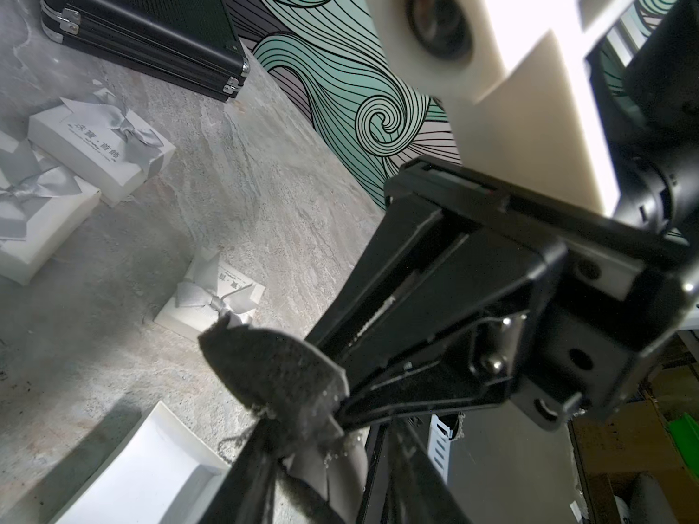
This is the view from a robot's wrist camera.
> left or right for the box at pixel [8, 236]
left
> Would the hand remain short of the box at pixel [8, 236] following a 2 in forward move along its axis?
Yes.
